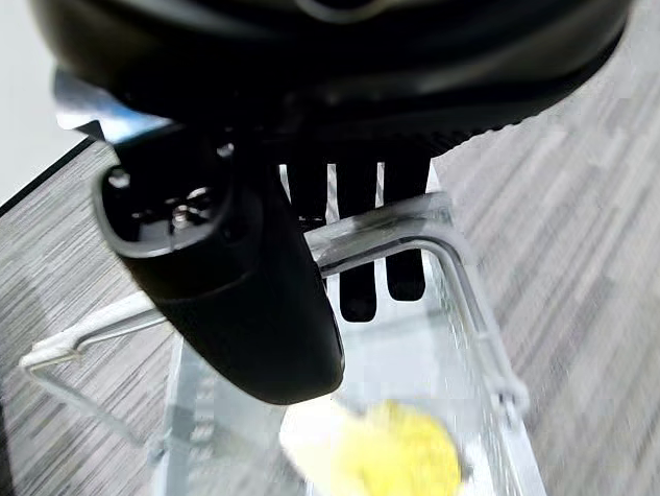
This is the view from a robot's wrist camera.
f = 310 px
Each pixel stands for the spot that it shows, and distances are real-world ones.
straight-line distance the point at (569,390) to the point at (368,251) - 0.641 m.
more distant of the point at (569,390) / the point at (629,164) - The point at (629,164).
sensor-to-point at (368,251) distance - 0.094 m.
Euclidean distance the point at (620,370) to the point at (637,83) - 0.876 m.
